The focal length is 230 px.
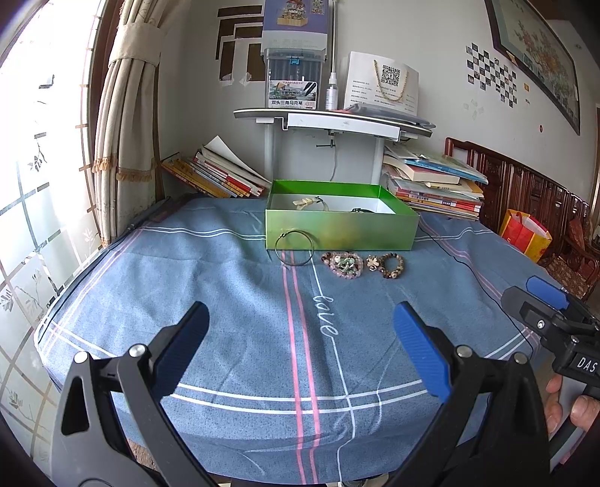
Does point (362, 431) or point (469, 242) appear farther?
point (469, 242)

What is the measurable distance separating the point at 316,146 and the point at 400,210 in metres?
0.390

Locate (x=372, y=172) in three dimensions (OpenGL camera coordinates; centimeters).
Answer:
(23.8, 21.4, -70.5)

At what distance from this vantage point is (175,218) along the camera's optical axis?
19.24 inches

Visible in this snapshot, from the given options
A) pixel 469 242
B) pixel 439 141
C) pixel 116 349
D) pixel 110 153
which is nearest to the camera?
pixel 116 349

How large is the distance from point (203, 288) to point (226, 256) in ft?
0.275

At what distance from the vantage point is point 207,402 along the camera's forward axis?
0.499 feet

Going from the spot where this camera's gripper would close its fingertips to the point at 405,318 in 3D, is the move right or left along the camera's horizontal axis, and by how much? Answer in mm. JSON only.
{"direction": "right", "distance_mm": 50}

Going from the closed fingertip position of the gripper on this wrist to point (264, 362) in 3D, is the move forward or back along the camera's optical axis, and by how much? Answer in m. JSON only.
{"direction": "forward", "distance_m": 0.070}

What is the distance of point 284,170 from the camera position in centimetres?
74.4

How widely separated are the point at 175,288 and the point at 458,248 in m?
0.542

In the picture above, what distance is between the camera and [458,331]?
0.228 meters

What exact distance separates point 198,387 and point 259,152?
2.250 feet

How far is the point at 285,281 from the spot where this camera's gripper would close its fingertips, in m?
0.192

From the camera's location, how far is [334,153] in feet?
2.394

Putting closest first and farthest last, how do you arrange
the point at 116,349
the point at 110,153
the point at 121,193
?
the point at 116,349 → the point at 110,153 → the point at 121,193

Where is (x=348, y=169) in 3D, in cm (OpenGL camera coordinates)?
(16.9, 23.5, -76.0)

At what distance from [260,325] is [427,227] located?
0.468m

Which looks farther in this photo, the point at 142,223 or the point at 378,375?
the point at 142,223

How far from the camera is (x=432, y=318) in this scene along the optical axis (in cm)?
25.2

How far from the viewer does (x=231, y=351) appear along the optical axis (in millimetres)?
207

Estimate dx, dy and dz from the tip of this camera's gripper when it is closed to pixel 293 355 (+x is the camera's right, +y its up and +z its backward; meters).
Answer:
(-0.007, -0.083, -0.080)

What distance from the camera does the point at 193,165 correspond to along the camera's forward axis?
1.848ft

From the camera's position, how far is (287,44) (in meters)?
0.484

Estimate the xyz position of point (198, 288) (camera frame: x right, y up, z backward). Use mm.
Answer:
(-138, -69, -289)

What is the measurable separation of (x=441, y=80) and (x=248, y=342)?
101.6 centimetres

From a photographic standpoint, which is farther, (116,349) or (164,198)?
(164,198)
